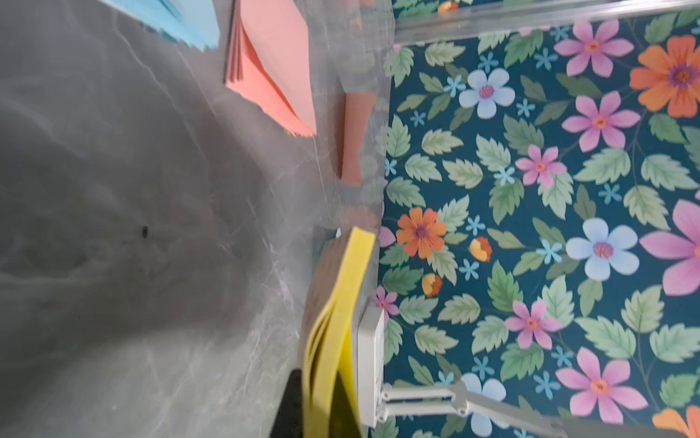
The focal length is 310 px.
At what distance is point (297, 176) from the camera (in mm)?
208

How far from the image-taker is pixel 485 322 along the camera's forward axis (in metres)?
0.566

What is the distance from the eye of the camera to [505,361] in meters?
0.555

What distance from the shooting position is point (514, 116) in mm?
575

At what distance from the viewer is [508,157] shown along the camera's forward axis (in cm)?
57.4

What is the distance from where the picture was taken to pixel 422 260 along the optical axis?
0.598 meters

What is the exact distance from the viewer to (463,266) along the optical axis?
58.2 centimetres

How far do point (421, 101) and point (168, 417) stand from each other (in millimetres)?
618

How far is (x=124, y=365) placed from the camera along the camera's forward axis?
9.3 centimetres

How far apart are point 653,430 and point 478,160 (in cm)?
39.0

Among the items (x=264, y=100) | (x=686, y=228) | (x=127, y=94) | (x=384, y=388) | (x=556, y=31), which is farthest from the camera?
(x=556, y=31)

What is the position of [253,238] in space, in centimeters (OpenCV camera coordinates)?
(-5.1, 1.0, 16.0)

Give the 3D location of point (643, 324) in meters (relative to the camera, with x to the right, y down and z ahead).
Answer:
(0.433, 0.145, 0.514)

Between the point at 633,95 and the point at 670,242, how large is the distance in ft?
0.718

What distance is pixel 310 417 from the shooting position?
0.072 m

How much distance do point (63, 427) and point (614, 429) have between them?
52.7 cm

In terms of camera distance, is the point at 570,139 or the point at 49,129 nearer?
the point at 49,129

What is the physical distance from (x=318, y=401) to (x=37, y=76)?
9.9 centimetres

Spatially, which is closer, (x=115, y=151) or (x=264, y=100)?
(x=115, y=151)

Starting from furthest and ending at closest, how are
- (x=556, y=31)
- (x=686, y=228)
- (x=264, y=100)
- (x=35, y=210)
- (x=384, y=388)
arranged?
(x=556, y=31) → (x=686, y=228) → (x=384, y=388) → (x=264, y=100) → (x=35, y=210)

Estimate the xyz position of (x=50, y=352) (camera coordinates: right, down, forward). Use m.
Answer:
(-0.076, 0.032, 0.073)

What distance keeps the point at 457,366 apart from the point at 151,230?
1.914ft

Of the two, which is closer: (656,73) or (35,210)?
(35,210)
